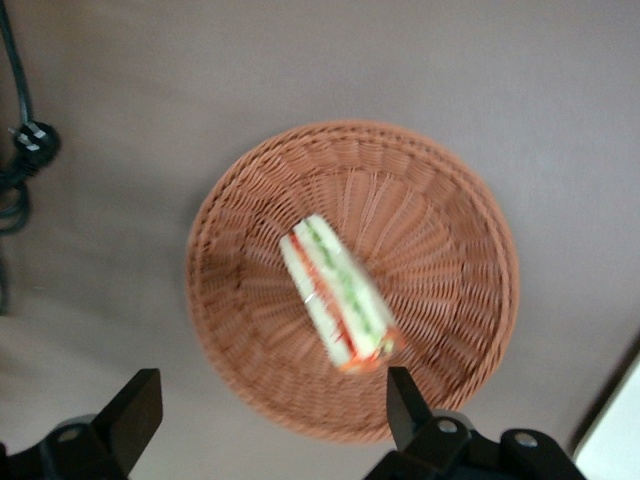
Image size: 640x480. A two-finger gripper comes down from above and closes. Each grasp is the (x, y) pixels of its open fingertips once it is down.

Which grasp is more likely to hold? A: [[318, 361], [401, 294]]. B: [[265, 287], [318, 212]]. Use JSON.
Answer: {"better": "A", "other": "slips"}

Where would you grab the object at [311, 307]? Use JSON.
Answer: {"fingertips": [[316, 356], [386, 285]]}

